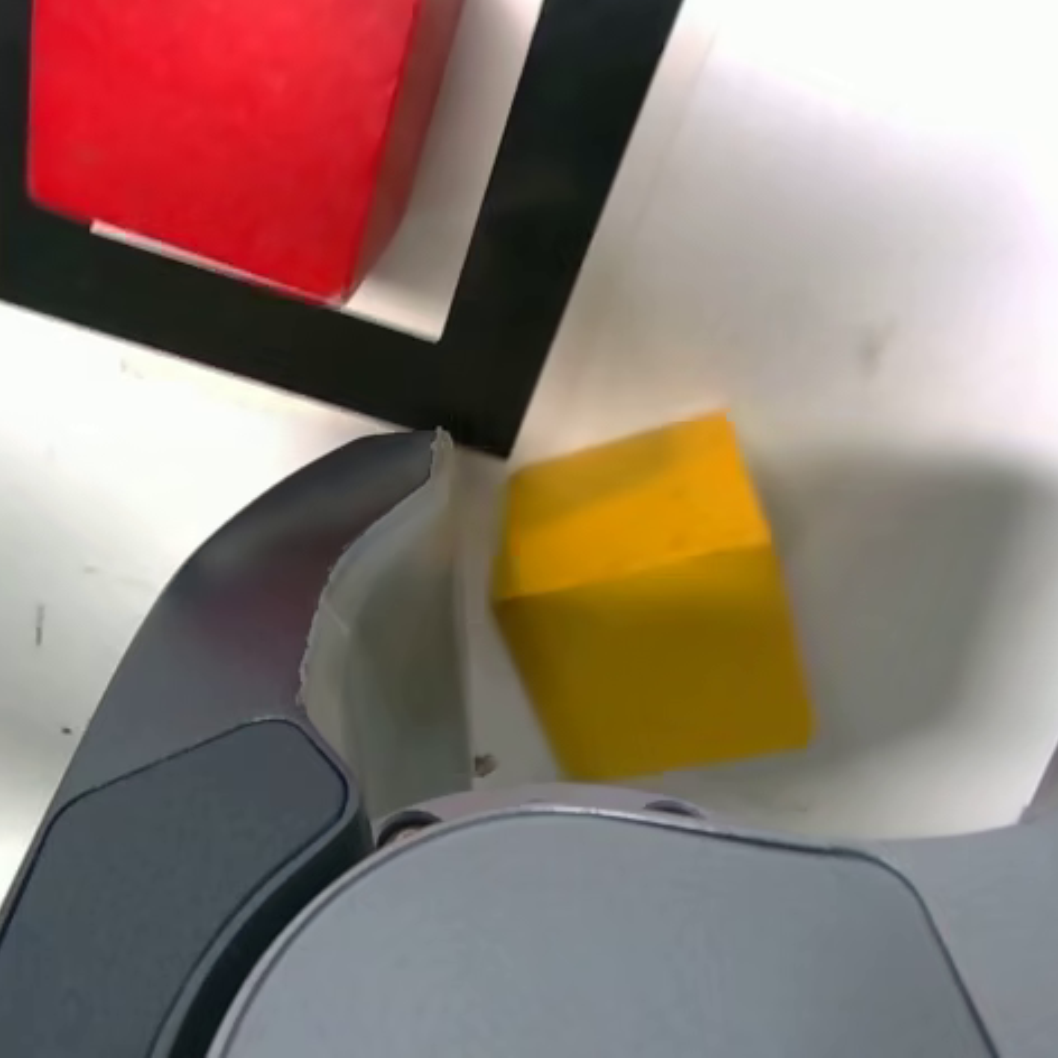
**Question:** Zoomed in at the bottom of this image and scrolling up, which of the red cube near (x=227, y=117) or the yellow cube near (x=651, y=599) comes into view first? Answer in JSON.
**Answer:** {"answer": "the yellow cube"}

**Question:** Is this statement true or false: the yellow cube near (x=651, y=599) is not to the right of the red cube near (x=227, y=117)? Answer in JSON.
**Answer:** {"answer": "false"}

**Question:** Suppose you tipped the photo onto its side so its top edge faced right. Which of the yellow cube near (x=651, y=599) or the red cube near (x=227, y=117) would sit nearer the right edge? Answer in JSON.
**Answer:** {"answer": "the red cube"}

**Question:** For a grab at the centre of this view, which way should the robot correct to get the red cube near (x=227, y=117), left or right? Answer in JSON.
**Answer:** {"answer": "left"}

